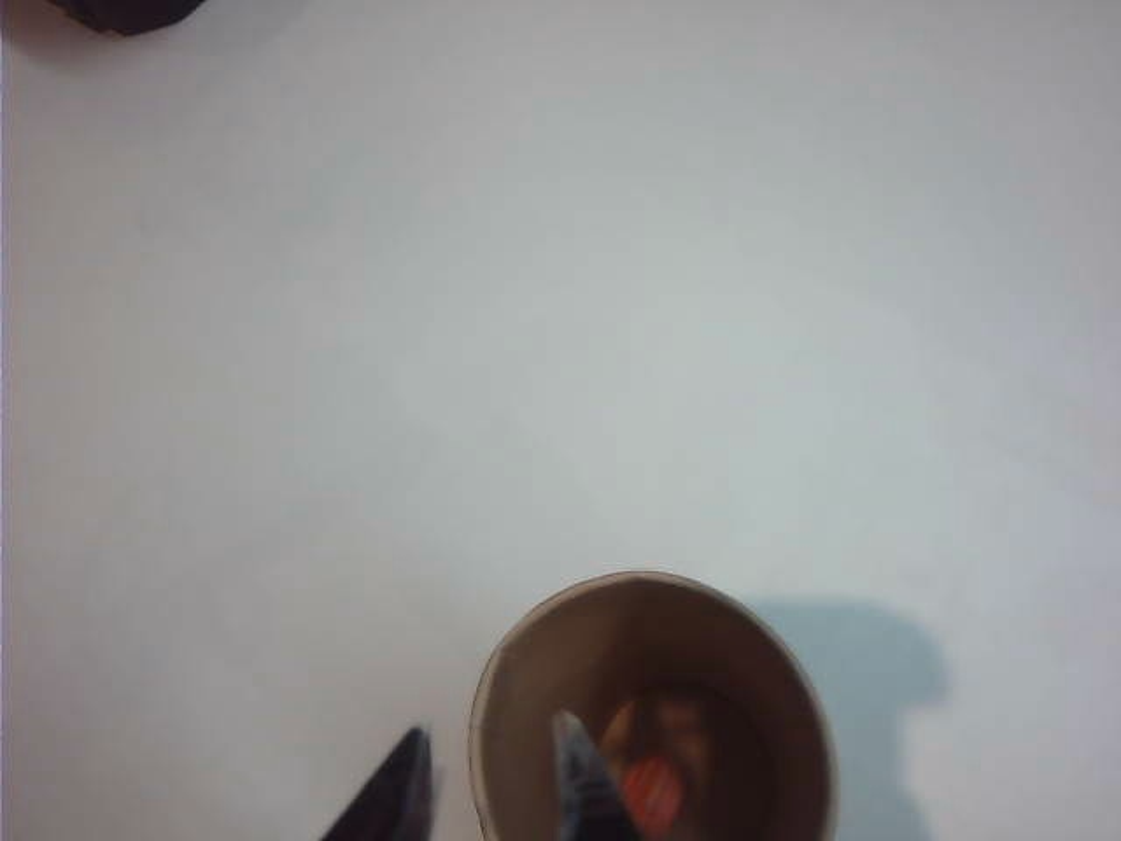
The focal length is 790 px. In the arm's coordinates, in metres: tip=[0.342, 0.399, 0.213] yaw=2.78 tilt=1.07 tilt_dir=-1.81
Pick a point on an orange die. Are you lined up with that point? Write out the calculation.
Orange die: pixel (652, 791)
Spot straight below the gripper: (658, 813)
Offset right in the image ≈ -0.001 m
Offset up in the image ≈ 0.006 m
Image right, in the arm's axes = (cos(yaw), sin(yaw)) = (cos(2.78), sin(2.78)) = (-0.935, 0.354)
Image up, in the arm's axes = (-sin(yaw), cos(yaw)) = (-0.354, -0.935)
Move = offset right × image right + offset up × image up = -0.001 × (-0.935, 0.354) + 0.006 × (-0.354, -0.935) = (-0.001, -0.006) m
Target = tip + move = (0.342, 0.399) + (-0.001, -0.006) = (0.341, 0.393) m
Distance to move = √((-0.001)² + (-0.006)²) = 0.006 m
Lined up (within 0.02 m)? 0.006 < 0.02, so yes
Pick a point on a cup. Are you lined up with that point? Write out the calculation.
Cup: pixel (773, 675)
Spot straight below the gripper: (658, 813)
Offset right in the image ≈ 0.035 m
Offset up in the image ≈ 0.023 m
Image right, in the arm's axes = (cos(yaw), sin(yaw)) = (cos(2.78), sin(2.78)) = (-0.935, 0.354)
Image up, in the arm's axes = (-sin(yaw), cos(yaw)) = (-0.354, -0.935)
Move = offset right × image right + offset up × image up = 0.035 × (-0.935, 0.354) + 0.023 × (-0.354, -0.935) = (-0.041, -0.009) m
Target = tip + move = (0.342, 0.399) + (-0.041, -0.009) = (0.301, 0.390) m
Distance to move = √((-0.041)² + (-0.009)²) = 0.042 m
Lined up (within 0.02 m)? 0.042 ≥ 0.02, so no
